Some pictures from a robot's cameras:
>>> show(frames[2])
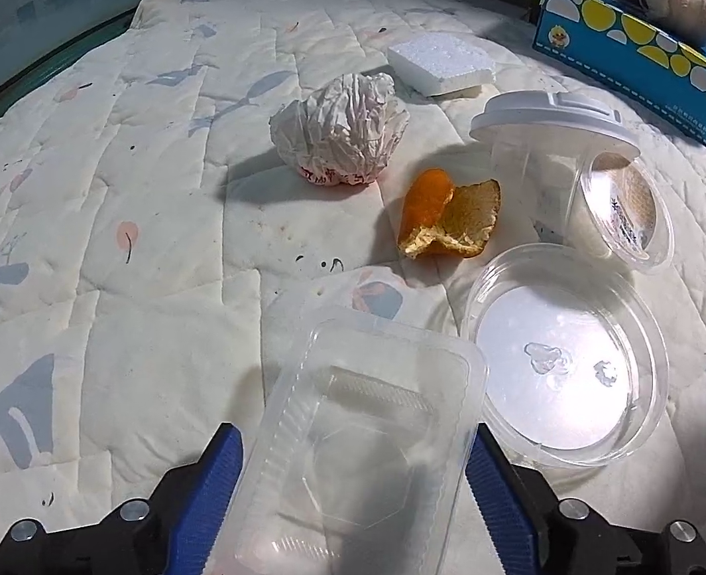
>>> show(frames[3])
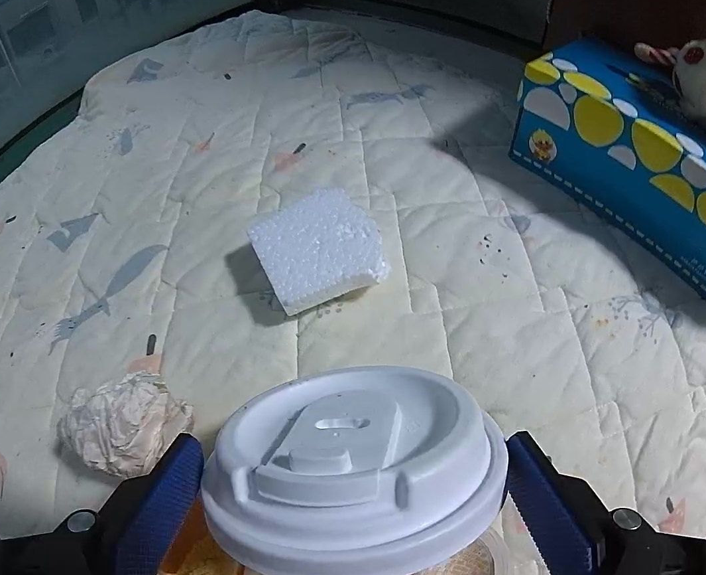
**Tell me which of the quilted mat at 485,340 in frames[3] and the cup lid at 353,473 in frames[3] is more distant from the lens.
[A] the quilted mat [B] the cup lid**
[A]

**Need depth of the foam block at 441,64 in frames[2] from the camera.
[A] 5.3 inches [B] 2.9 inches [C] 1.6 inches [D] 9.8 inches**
[D]

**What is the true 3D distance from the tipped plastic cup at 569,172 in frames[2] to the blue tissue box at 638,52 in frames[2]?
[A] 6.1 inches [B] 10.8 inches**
[B]

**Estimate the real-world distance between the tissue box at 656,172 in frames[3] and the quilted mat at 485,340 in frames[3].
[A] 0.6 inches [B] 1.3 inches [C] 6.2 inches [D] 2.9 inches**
[C]

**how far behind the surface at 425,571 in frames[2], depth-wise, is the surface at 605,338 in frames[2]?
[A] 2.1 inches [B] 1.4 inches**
[A]

